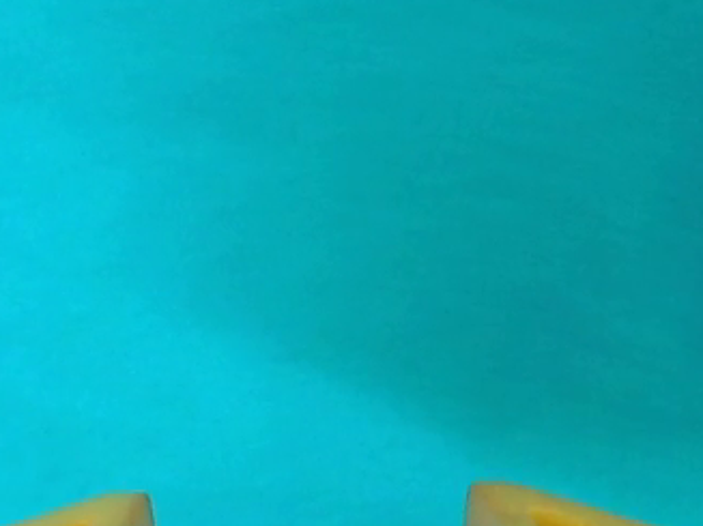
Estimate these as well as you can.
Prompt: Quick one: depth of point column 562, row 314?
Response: ~14.0 centimeters

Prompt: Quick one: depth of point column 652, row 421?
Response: ~14.1 centimeters

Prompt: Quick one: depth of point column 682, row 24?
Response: ~13.0 centimeters

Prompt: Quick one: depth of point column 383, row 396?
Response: ~14.7 centimeters

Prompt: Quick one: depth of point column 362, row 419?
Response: ~14.7 centimeters

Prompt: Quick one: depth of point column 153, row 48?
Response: ~14.4 centimeters

